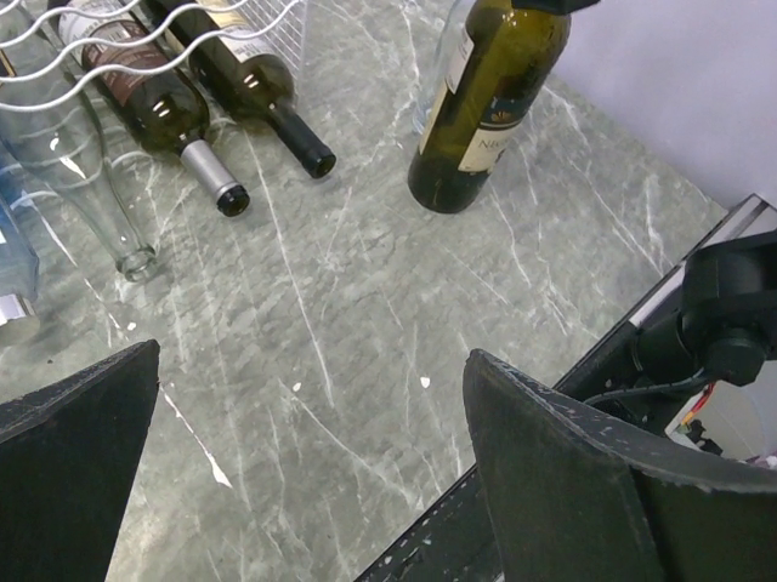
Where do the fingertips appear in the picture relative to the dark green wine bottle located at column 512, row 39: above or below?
The fingertips appear below the dark green wine bottle located at column 512, row 39 in the picture.
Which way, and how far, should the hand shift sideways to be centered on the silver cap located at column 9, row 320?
Maybe 21.5 centimeters to the left.
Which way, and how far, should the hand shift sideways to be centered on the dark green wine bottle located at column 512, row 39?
Maybe 13.1 centimeters to the right.
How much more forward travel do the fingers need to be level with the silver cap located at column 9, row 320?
Estimated 12.7 centimeters.
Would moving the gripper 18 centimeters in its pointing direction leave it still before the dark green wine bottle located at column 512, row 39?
yes
